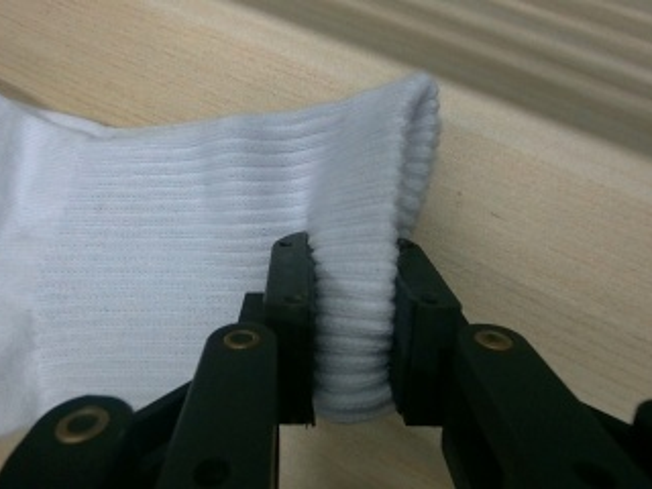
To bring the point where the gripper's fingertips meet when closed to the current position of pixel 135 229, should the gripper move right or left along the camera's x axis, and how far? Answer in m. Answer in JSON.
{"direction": "left", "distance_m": 0.048}

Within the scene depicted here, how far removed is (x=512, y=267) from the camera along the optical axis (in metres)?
0.113

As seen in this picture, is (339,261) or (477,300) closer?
(339,261)

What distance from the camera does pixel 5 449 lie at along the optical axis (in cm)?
10.6

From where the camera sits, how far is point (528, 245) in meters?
0.113

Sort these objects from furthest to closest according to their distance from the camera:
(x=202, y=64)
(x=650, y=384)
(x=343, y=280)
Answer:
(x=202, y=64) → (x=650, y=384) → (x=343, y=280)

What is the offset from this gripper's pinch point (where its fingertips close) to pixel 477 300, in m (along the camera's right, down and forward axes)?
(0.034, 0.008, 0.000)

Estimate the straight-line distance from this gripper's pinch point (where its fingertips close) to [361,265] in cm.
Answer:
2.8

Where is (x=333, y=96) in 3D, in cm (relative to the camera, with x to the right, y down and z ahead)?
(0.2, -4.1, 12.3)

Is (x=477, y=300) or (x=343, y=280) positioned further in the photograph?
(x=477, y=300)

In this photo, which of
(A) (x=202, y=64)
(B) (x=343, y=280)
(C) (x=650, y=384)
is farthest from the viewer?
(A) (x=202, y=64)

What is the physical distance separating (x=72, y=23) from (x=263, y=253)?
0.104 metres

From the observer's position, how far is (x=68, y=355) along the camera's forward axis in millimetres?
96

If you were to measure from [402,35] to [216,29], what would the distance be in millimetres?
54

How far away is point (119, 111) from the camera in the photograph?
0.129 meters

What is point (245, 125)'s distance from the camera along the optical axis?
9.8 centimetres

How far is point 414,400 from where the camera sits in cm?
7.5

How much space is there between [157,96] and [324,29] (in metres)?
0.052

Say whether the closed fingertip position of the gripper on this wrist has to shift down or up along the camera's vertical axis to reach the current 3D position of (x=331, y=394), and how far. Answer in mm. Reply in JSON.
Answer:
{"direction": "down", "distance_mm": 21}

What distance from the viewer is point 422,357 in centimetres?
7.3

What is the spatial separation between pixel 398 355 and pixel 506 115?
0.246ft

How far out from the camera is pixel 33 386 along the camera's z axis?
9.6cm

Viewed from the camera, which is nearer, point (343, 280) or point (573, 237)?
point (343, 280)

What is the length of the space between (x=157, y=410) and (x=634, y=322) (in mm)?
108

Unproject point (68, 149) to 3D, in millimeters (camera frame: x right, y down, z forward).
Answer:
(-77, -28, 127)

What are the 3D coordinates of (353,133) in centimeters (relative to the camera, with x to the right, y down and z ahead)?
(0.6, -2.3, 9.4)

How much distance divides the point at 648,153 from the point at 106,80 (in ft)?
0.492
